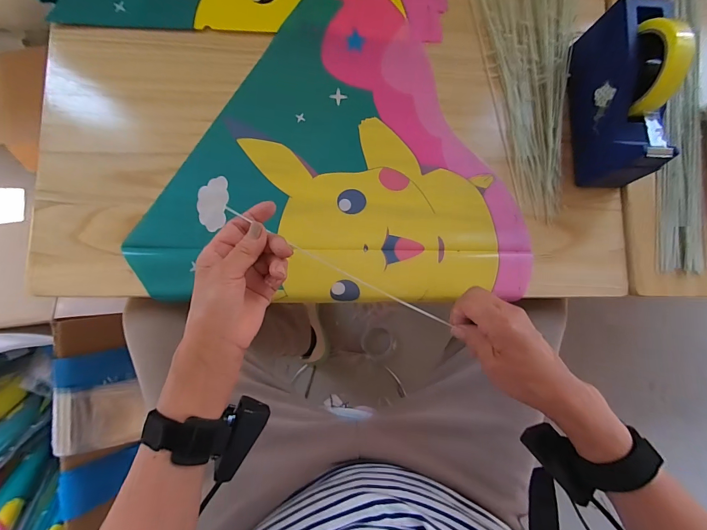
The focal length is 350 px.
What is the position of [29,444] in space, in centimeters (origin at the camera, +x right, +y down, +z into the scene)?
(-58.2, 32.2, 63.5)

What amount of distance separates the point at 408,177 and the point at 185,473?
1.311ft

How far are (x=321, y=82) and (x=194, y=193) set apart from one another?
0.227 m

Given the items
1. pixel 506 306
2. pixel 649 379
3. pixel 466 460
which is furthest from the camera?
pixel 649 379

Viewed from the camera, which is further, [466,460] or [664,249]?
[664,249]

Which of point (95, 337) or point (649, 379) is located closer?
point (95, 337)

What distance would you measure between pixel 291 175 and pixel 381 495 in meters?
0.376

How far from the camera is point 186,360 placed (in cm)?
29.4

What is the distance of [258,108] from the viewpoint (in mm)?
460

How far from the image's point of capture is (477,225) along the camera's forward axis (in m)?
0.461

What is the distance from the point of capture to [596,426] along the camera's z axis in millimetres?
286

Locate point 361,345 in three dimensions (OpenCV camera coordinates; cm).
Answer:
(2.2, 21.7, 94.0)

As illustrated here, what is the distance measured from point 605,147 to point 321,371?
75.9cm

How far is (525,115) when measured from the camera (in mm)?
466

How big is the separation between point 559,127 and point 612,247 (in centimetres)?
17.9

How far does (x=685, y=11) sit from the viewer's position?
48.6 centimetres

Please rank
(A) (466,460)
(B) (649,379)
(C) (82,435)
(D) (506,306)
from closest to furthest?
(D) (506,306) → (A) (466,460) → (C) (82,435) → (B) (649,379)

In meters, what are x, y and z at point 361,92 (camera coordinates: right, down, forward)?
(0.011, -0.238, 0.471)

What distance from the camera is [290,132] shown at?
0.463m

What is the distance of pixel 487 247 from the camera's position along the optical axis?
458mm

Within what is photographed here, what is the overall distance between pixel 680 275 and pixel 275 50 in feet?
2.045

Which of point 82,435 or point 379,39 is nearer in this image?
point 379,39

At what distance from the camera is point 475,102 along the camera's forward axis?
482 millimetres
